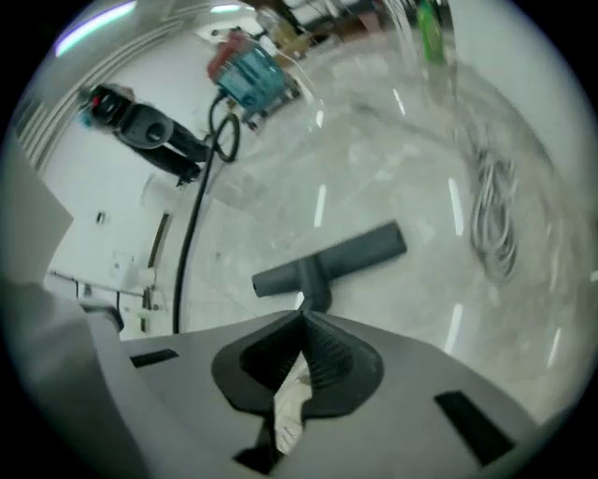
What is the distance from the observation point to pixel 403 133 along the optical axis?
0.683 feet

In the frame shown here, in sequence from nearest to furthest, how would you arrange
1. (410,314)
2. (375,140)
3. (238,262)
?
(410,314) → (375,140) → (238,262)

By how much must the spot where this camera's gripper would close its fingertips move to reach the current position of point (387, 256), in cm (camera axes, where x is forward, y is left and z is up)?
(6.4, -11.9, 3.3)

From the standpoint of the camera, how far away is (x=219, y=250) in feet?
1.487

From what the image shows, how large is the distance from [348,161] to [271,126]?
488 mm

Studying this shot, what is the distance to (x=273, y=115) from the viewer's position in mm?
562

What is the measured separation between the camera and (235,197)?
485 mm

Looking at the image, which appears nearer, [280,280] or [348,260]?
[348,260]

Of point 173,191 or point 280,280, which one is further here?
point 173,191

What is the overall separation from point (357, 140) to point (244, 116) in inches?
26.37

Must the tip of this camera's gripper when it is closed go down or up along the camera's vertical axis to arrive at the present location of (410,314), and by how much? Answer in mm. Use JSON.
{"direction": "down", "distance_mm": 47}

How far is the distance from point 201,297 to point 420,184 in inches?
27.76

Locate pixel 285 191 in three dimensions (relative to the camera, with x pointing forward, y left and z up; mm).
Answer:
(341, 41, 126)

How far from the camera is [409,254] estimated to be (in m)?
0.173

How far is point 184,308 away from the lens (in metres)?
0.536

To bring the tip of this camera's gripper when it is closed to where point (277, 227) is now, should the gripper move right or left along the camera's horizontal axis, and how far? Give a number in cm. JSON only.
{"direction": "left", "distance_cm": 5.1}

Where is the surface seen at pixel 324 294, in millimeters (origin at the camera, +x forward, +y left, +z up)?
(180, -30, -69)

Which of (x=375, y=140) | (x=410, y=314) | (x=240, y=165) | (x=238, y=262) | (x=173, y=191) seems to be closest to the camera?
(x=410, y=314)

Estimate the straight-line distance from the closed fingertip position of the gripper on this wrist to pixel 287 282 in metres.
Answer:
0.117

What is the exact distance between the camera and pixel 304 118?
15.74 inches

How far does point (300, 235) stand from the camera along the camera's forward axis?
0.925 ft

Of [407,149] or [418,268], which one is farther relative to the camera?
[407,149]

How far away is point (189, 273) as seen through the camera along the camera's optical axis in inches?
22.76

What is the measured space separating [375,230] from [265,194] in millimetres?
312

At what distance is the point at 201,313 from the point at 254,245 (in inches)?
14.70

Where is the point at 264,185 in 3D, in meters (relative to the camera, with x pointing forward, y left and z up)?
(0.400, 0.111, 0.167)

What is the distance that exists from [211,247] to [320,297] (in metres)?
0.492
